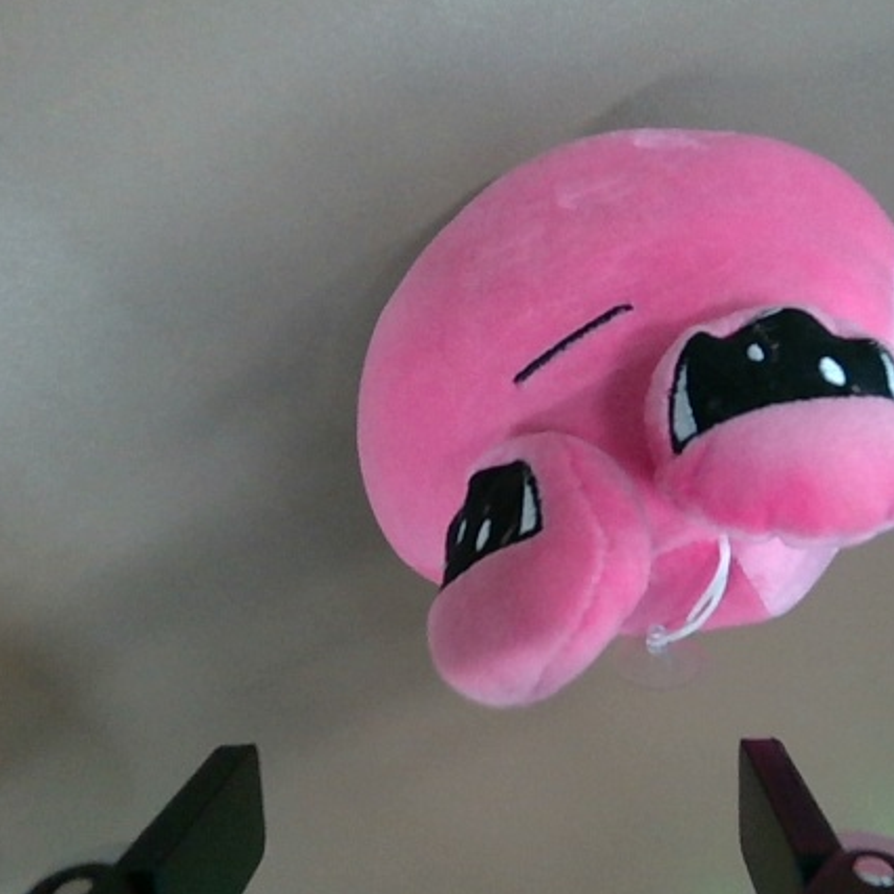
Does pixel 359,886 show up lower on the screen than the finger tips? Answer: yes
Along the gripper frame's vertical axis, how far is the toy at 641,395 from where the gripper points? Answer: 72 mm up
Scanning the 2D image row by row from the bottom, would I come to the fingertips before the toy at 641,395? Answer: yes
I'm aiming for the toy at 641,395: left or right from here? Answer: right
